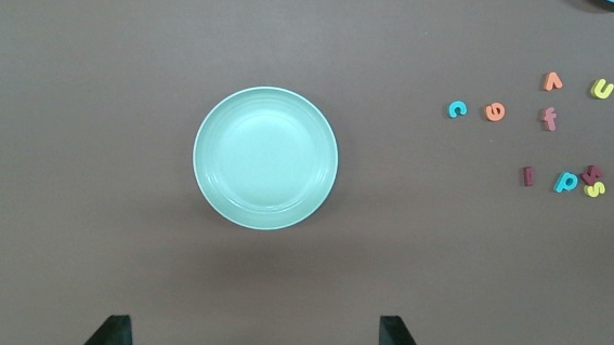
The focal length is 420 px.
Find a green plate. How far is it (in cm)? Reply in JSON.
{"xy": [265, 157], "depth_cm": 59.1}
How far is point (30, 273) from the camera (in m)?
0.617
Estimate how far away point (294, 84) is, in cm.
58.3
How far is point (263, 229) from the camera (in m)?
0.587
